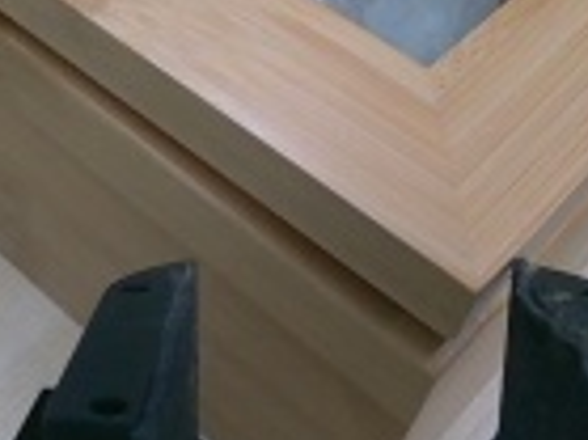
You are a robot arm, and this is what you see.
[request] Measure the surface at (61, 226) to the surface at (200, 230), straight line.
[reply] Roughly 4.6 centimeters in a straight line.
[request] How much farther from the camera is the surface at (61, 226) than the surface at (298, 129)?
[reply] About 5.6 centimeters.
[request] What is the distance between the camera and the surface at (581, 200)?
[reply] It's 11.2 centimeters away.
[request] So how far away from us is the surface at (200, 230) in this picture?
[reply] Estimated at 13.1 centimeters.
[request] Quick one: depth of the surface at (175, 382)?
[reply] I'd estimate 8.5 centimeters.
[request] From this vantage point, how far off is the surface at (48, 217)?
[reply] Its depth is about 16.8 centimeters.
